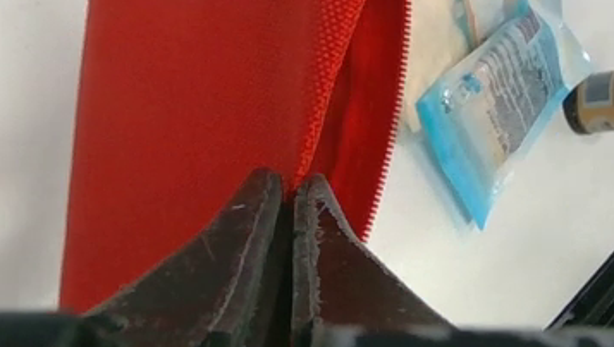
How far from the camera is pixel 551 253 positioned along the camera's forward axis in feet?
1.69

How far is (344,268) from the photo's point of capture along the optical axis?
94mm

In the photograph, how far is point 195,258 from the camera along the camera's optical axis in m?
0.10

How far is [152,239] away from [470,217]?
308mm

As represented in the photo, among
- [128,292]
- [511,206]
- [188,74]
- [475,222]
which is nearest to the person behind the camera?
[128,292]

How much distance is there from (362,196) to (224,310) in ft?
0.32

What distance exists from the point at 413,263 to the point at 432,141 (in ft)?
0.23

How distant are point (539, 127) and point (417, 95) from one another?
0.12 m

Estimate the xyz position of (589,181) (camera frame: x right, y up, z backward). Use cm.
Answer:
(21.0, -0.5, -55.4)

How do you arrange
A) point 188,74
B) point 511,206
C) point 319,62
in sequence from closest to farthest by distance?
point 319,62 → point 188,74 → point 511,206

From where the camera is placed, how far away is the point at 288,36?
0.14 meters

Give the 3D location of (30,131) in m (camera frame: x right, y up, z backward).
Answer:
(-0.108, 0.017, -0.293)

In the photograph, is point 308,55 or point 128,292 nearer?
point 128,292

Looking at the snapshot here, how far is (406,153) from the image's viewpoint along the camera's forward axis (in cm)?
42.7

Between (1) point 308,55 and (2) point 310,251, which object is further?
(1) point 308,55

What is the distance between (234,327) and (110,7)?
5.95 inches

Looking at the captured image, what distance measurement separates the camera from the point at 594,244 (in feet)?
1.81

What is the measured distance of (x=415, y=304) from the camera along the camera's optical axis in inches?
3.20

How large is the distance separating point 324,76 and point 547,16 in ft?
1.38

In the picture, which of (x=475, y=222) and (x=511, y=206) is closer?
(x=475, y=222)

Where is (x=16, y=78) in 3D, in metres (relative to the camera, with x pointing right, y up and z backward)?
(-0.113, 0.038, -0.290)

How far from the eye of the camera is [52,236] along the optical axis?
0.976 feet

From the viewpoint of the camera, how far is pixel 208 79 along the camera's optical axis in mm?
169
